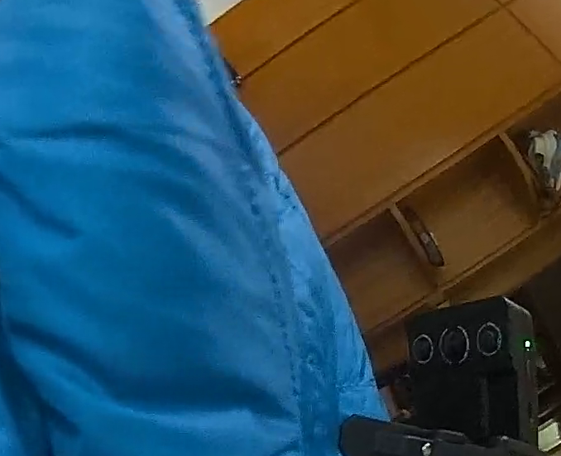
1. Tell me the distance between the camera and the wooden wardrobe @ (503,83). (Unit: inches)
Depth: 67.9 inches.
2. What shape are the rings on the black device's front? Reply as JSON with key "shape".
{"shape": "circle"}
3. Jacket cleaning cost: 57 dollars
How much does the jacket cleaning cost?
57 dollars
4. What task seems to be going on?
Possibly handling a padded garment
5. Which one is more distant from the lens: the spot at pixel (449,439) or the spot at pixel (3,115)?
The spot at pixel (449,439), it's more distant.
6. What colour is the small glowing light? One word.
Green
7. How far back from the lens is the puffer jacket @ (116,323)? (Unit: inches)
I'd say 2.8 inches.
